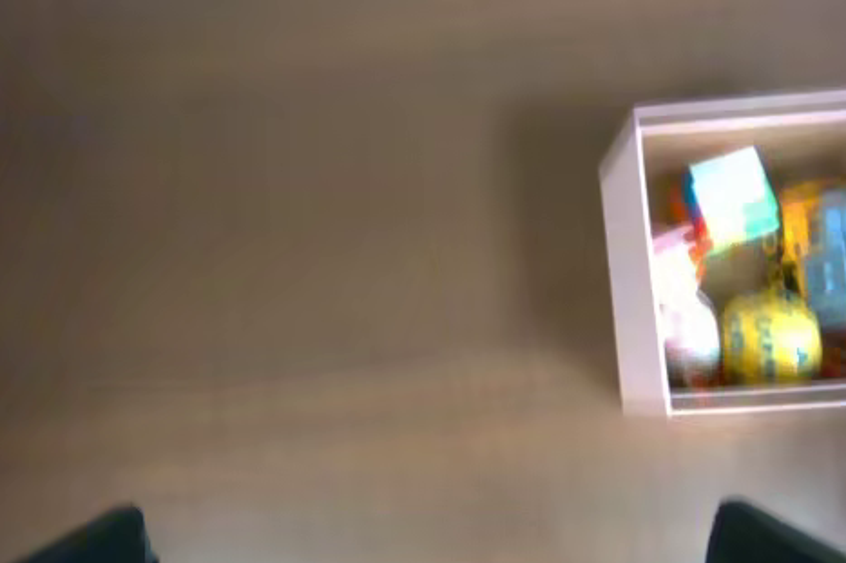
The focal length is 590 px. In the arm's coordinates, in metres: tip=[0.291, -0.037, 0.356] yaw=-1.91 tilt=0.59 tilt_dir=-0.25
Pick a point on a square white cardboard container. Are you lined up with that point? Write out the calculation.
Square white cardboard container: pixel (634, 272)
Spot straight below the gripper: (464, 430)
Gap right in the image ≈ 0.118 m
Gap up in the image ≈ 0.111 m
Image right, in the arm's axes = (cos(yaw), sin(yaw)) = (cos(-1.91), sin(-1.91)) = (-0.333, -0.943)
Image up, in the arm's axes = (-sin(yaw), cos(yaw)) = (0.943, -0.333)
Move = gap right × image right + gap up × image up = 0.118 × (-0.333, -0.943) + 0.111 × (0.943, -0.333) = (0.065, -0.148) m
Target = tip + move = (0.291, -0.037) + (0.065, -0.148) = (0.356, -0.185) m
Distance to move = √(0.065² + (-0.148)²) = 0.162 m
Lined up (within 0.02 m)? 0.162 ≥ 0.02, so no
